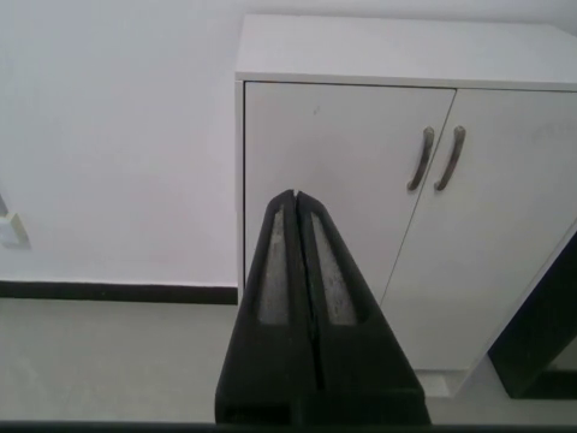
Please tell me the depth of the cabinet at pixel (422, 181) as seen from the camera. 50.7 centimetres.
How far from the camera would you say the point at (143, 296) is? The camera is 100.0 centimetres from the point at (143, 296).
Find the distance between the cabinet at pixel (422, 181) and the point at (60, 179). roughly 68.2 centimetres
